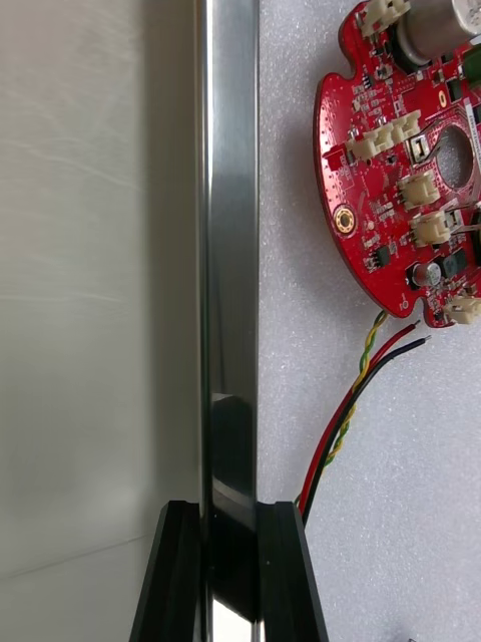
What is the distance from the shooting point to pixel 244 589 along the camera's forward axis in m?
0.091

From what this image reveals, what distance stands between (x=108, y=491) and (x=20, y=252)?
0.247ft

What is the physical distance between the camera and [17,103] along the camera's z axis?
10.0cm

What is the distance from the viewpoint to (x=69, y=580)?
4.76 inches

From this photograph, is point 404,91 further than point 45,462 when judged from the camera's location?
Yes

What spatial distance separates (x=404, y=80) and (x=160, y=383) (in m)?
0.134

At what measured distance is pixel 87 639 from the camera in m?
0.126

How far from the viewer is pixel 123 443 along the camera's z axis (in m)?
0.122

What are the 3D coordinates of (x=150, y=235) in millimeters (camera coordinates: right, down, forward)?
(-24, -25, 117)

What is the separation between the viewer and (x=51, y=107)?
0.103 metres

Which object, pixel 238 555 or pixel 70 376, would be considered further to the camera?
pixel 70 376

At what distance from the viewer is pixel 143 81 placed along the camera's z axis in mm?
111

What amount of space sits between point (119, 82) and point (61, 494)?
0.119 m

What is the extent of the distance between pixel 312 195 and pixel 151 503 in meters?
0.118

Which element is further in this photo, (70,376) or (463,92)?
(463,92)

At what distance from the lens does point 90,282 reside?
112 millimetres

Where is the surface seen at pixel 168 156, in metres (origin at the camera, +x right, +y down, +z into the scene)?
(-0.019, -0.048, 0.116)
